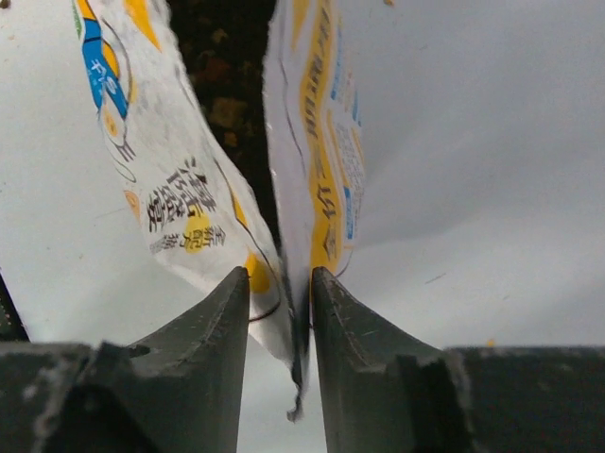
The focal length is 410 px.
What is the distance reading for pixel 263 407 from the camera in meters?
0.399

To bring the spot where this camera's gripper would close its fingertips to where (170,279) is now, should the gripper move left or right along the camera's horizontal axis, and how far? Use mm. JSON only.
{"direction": "left", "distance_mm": 117}

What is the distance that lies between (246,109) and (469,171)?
27.0cm

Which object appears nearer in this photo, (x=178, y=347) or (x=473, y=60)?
(x=178, y=347)

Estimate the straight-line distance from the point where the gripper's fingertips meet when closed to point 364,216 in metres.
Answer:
0.279

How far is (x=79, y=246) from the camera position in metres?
0.367

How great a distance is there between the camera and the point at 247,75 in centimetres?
27.8

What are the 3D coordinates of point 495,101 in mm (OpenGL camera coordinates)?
(206, 134, -444)

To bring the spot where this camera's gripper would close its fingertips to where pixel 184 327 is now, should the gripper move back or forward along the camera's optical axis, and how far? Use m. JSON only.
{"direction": "back", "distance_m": 0.060}

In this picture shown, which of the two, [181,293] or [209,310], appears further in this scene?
[181,293]

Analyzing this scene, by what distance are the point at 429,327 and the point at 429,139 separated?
19.6cm

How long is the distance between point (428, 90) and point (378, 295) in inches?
8.66

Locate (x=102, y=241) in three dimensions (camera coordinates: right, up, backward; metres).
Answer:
(-0.188, -0.014, -0.371)

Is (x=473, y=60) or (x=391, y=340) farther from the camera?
(x=473, y=60)

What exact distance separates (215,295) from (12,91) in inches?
14.72

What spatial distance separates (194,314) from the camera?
97 mm

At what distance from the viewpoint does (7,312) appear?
35.5 cm

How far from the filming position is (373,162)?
1.373 ft

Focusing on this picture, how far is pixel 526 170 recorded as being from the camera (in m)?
0.450

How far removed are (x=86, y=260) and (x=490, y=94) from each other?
0.443 meters

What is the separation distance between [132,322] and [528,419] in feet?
1.299

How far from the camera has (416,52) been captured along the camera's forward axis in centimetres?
42.7

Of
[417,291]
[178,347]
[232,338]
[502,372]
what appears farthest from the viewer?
[417,291]

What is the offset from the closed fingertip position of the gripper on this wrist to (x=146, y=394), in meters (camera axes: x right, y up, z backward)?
(-0.009, -0.001, 0.104)

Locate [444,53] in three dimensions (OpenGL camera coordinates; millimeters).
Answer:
(148, 182, -433)

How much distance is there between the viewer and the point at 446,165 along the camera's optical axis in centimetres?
43.3

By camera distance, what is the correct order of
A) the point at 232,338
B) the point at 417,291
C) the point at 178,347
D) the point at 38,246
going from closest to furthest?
the point at 178,347, the point at 232,338, the point at 38,246, the point at 417,291
